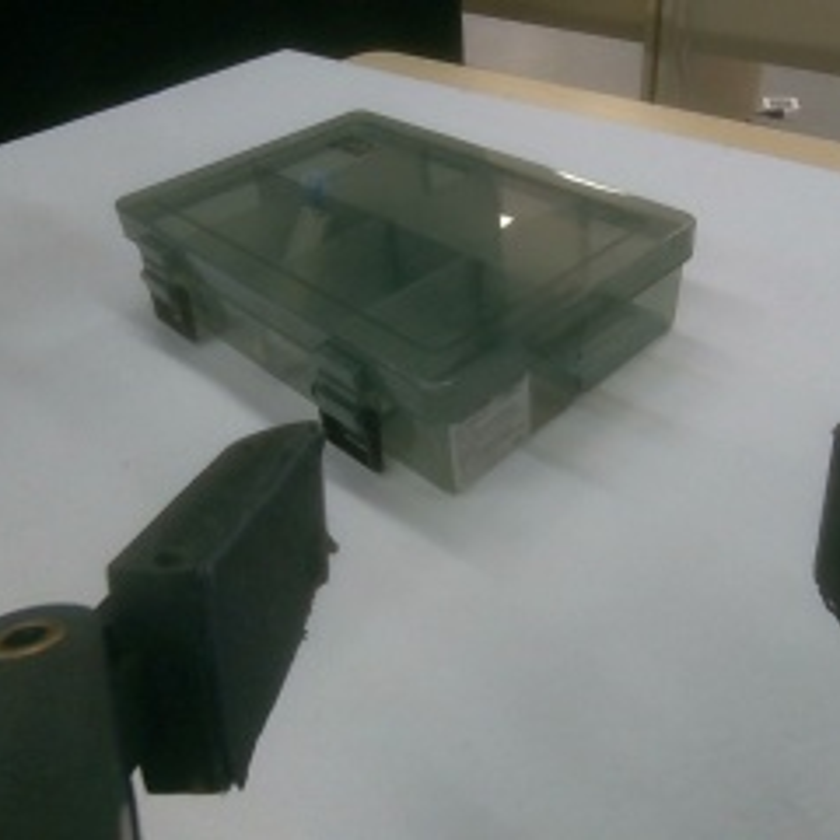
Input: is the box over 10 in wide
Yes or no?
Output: no
